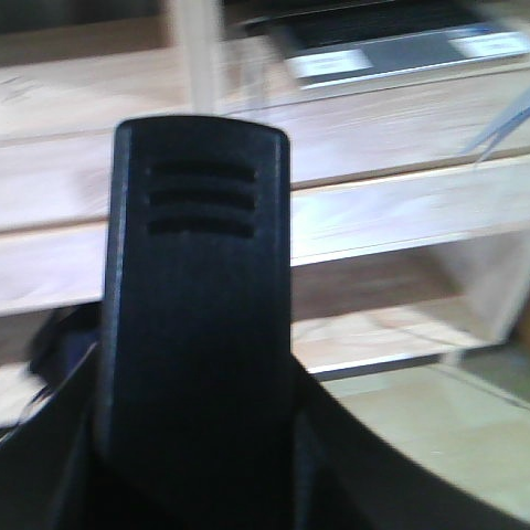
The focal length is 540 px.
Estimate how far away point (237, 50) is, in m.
0.708
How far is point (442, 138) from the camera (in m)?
0.762
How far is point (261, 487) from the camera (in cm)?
8.8
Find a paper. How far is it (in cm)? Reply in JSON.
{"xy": [351, 60], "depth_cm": 65.8}
